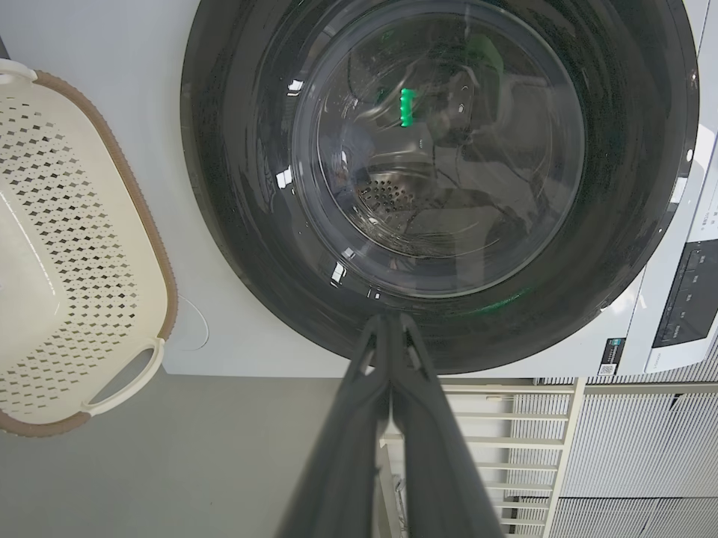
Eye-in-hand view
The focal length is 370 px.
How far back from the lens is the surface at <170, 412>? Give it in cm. approx. 60.6 cm
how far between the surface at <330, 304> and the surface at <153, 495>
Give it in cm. approx. 43.7 cm
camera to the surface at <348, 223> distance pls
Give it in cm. approx. 40.3 cm
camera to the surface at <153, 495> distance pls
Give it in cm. approx. 56.7 cm
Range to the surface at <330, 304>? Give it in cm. approx. 40.1 cm
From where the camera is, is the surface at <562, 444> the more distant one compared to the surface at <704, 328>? yes
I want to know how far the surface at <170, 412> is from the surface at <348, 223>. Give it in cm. approx. 44.5 cm
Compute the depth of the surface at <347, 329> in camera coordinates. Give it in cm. approx. 40.8 cm
